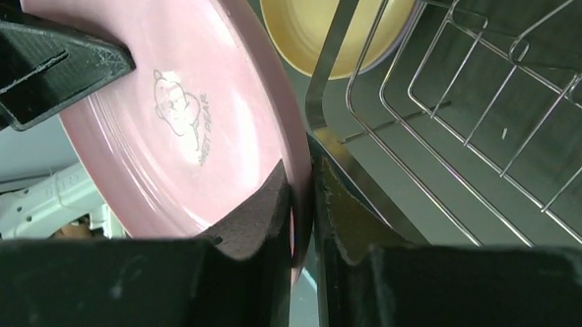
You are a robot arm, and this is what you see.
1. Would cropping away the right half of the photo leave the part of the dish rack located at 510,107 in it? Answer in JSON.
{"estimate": "no"}
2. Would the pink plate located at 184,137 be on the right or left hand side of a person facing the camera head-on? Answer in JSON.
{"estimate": "right"}
